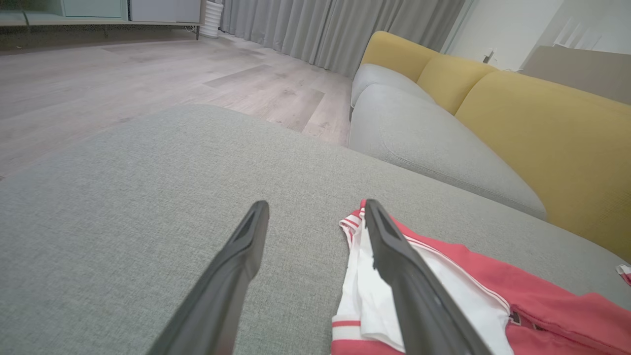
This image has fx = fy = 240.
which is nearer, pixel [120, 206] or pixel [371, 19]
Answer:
Pixel [120, 206].
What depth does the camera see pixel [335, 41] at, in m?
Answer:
Approx. 3.252 meters.
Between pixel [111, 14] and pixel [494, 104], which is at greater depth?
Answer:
Pixel [111, 14].
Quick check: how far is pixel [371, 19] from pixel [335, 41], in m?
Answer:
Approx. 0.514 meters.
